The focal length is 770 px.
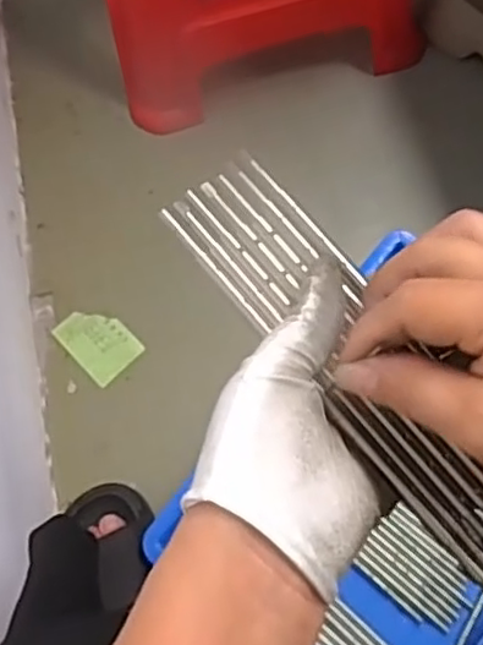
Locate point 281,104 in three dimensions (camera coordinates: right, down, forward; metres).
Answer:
(0.052, -0.279, 0.960)

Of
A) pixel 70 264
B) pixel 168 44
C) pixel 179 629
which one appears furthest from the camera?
pixel 70 264

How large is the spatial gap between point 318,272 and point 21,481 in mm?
500

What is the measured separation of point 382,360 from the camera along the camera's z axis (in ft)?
0.975

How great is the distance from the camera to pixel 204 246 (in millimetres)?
342

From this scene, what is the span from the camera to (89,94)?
982 millimetres

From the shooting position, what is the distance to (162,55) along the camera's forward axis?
32.01 inches

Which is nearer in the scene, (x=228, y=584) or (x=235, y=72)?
(x=228, y=584)

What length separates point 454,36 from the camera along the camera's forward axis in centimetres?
95.0

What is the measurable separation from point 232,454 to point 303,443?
1.06 inches

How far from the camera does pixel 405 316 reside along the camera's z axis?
0.282 m

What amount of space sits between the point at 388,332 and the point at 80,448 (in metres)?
0.609

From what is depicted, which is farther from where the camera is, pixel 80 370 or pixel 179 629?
pixel 80 370

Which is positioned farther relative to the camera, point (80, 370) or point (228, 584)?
point (80, 370)

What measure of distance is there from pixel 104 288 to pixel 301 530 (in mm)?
654

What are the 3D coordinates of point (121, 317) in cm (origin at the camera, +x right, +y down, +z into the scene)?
(-13.7, -0.7, 89.1)

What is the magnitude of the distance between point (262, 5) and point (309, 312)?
0.614 m

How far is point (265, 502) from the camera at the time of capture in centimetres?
28.4

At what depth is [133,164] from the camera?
0.949 meters

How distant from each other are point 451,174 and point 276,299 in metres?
0.650

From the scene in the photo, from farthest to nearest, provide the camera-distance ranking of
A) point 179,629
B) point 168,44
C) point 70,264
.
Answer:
point 70,264
point 168,44
point 179,629

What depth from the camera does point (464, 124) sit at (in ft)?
3.100

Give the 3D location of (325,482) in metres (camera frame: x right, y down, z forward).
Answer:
(0.032, 0.060, 0.297)
